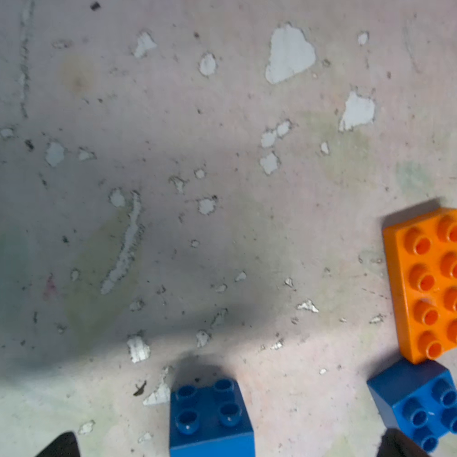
Reading the image from its top edge downward, does the small orange studded plastic brick located at [428, 267] come after the small blue lego located at [416, 399]? Return JSON.
Answer: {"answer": "no"}
In the picture, is moving to the small blue lego located at [416, 399] from the centre a move away from or towards the right edge? Return JSON.
Answer: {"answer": "towards"}
